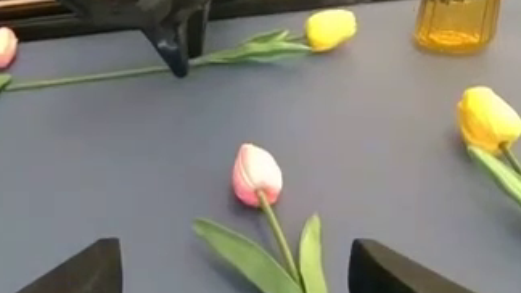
Please give distance of the yellow tulip at (332, 26) from the leaf at (242, 253).
273 millimetres
Would a 20 millimetres slot accommodate the yellow tulip at (332, 26) widthwise? Write 1 for yes and 0 for no.
0
How much distance separates the camera from the yellow tulip at (332, 26)?
465 millimetres
